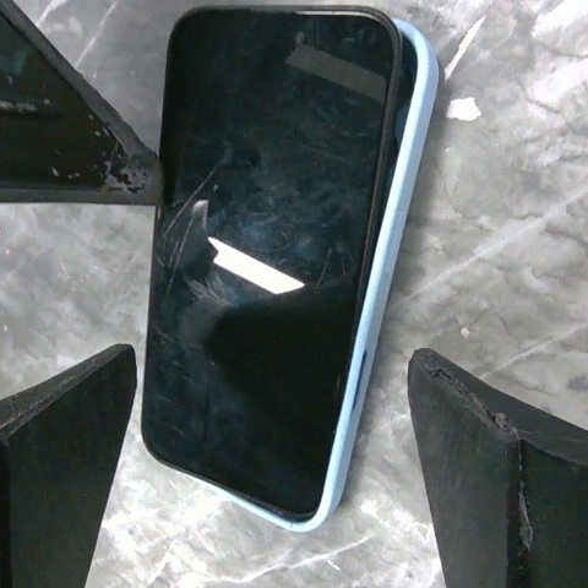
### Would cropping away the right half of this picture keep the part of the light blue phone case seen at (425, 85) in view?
no

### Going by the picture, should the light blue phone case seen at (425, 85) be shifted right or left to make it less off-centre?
left

